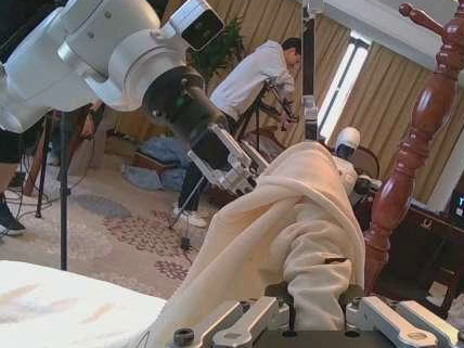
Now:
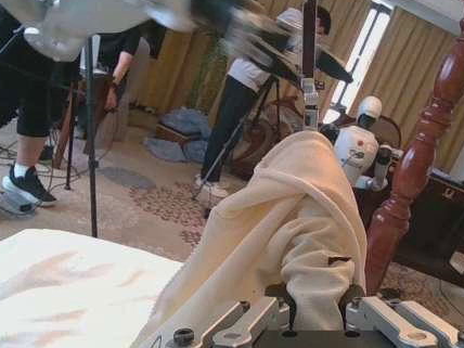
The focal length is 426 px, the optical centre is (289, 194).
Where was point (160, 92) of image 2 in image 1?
[140, 120]
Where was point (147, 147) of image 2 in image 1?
[124, 175]
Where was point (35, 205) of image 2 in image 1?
[1, 233]
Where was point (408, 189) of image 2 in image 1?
[387, 219]
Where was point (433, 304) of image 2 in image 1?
hidden
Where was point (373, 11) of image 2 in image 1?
[351, 45]
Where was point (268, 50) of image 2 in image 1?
moved
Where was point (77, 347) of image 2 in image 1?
out of view
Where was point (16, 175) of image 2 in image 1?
out of view
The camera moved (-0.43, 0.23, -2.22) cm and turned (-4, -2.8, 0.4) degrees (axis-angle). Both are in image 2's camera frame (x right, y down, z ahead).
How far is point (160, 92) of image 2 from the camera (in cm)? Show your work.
Same point in image 1: (140, 120)
Lens distortion: small
With the camera's turn undone = (140, 120) rotated by (4, 2.8, -0.4) degrees = (160, 91)
Disparity in y = 91 - 92 = -1 px, too small to triangulate
Depth ≈ 505.0 cm
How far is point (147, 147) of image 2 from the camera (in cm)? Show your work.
Same point in image 1: (124, 175)
Lens distortion: small
With the camera's turn undone = (124, 175) rotated by (4, 2.8, -0.4) degrees = (146, 147)
Disparity in x = 146 - 147 = -1 px, too small to triangulate
Depth ≈ 384.6 cm
